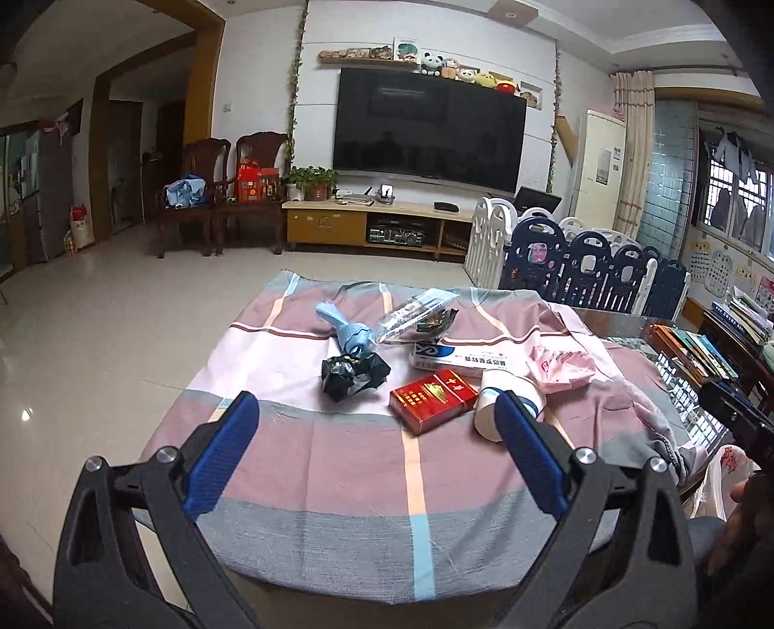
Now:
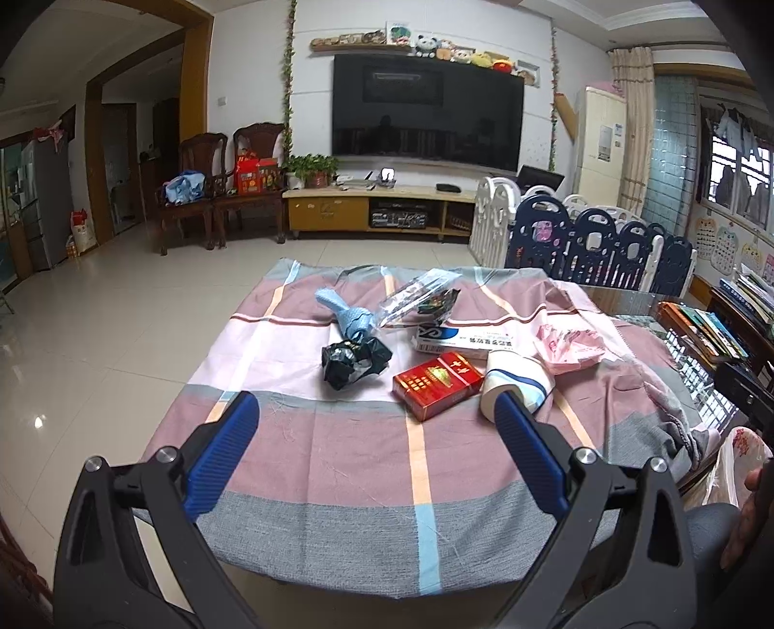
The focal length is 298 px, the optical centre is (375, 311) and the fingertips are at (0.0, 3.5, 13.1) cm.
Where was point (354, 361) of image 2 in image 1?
[354, 375]
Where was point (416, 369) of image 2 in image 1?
[413, 385]
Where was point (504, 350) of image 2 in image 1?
[498, 368]
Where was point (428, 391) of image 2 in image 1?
[424, 406]
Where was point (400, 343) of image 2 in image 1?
[397, 359]
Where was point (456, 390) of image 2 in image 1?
[451, 406]
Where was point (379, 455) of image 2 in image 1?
[375, 466]
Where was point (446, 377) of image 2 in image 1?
[442, 393]
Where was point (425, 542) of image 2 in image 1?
[420, 550]
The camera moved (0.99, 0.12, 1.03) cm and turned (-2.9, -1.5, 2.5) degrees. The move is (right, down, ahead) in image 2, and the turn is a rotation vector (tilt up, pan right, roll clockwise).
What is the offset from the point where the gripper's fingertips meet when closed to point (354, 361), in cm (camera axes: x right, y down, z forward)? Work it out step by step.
In image 1: (354, 375)
Lens distortion: small
Without the rotation = (354, 375) rotated by (2.9, 1.5, -2.5) degrees = (364, 360)
Disparity in x = 364 - 354 = 10 px
Pixels from centre = 364 - 375 = -11 px
Depth = (focal length * move right - pixels from centre * move ahead) / disparity = (298 * 0.99 - (-11) * 1.03) / 10 = (295.02 - (-11.33)) / 10 = 306.35 / 10 = 30.6 cm
Right of the camera = (x - centre x) * depth / focal length = (354 - 375) * 30.6 / 298 = -2.2 cm
Down from the camera = (y - centre y) * depth / focal length = (361 - 311) * 30.6 / 298 = 5.1 cm
Offset = (right, down, depth) - fingertips = (-2.2, 5.1, 30.6) - (0.0, 3.5, 13.1) = (-2.2, 1.6, 17.5) cm
Would the fingertips close on that exact spot? no
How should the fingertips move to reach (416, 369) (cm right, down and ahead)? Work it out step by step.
In image 1: (413, 385)
Lens distortion: small
Without the rotation = (413, 385) rotated by (2.9, 1.5, -2.5) degrees = (423, 368)
Disparity in x = 423 - 416 = 7 px, too small to triangulate
Depth ≈ 32.5 cm
Right of the camera ≈ 4.6 cm
Down from the camera ≈ 6.5 cm
Offset = (right, down, depth) - fingertips = (4.6, 6.5, 32.5) - (0.0, 3.5, 13.1) = (4.6, 3.0, 19.4) cm
Would the fingertips close on that exact spot? no
